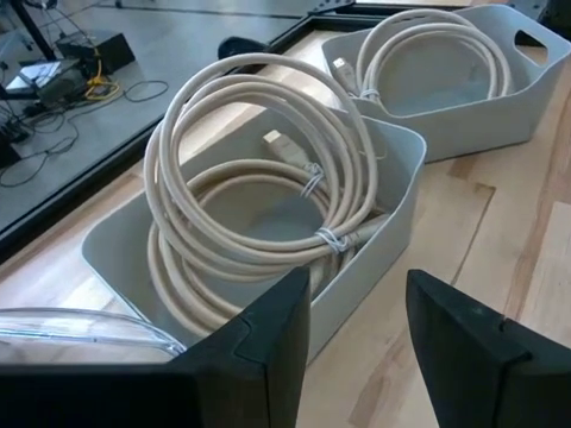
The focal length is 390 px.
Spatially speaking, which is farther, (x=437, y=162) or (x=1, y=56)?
(x=1, y=56)

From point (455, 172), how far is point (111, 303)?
0.997 feet

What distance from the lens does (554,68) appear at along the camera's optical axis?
290 millimetres

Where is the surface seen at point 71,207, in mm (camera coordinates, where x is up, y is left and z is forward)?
(6, 215, 412)

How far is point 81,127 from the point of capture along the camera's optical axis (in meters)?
3.087

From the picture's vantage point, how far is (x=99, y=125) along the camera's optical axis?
304.0cm

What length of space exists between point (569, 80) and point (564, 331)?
0.319 meters

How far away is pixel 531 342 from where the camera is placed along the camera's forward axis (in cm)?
6.1

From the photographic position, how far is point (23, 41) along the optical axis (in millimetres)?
3880

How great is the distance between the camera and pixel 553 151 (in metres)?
0.320

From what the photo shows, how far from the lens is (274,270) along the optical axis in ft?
0.794

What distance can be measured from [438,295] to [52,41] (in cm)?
467.3

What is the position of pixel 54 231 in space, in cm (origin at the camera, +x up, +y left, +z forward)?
(-1.7, 22.2, 39.4)

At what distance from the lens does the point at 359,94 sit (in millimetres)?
365

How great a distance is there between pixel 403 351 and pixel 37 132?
3622 millimetres

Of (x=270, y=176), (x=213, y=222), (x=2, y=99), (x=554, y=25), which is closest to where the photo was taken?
(x=213, y=222)

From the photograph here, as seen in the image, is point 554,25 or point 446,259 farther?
point 554,25
